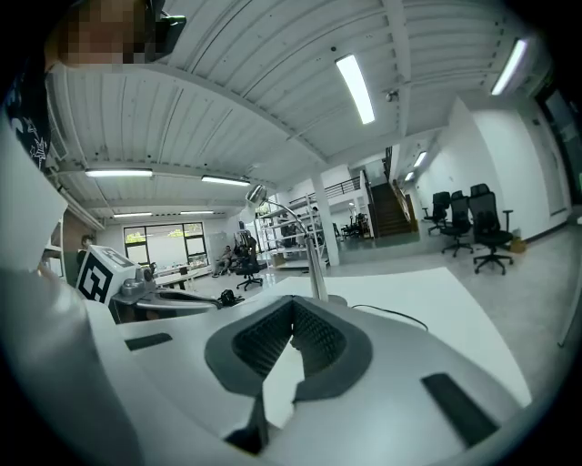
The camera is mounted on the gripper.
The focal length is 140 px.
Camera-to-point (210,167) range? Round it.

about 275 centimetres

470 centimetres: is point (280,159) farther than that from the camera? (yes/no)

no

Of the two, point (185,167) and point (317,116), which is closest to the camera?

point (317,116)

Say which is more distant from the camera: point (195,152) or point (200,173).

point (200,173)

Give me the range from the camera to point (224,140). Round it.

about 207 centimetres

Estimate the real-world distance between point (280,159) and point (200,173). Round it.

about 191 centimetres

Can you estimate how far point (224,140) is from point (195,152)? Round it.

about 64 centimetres

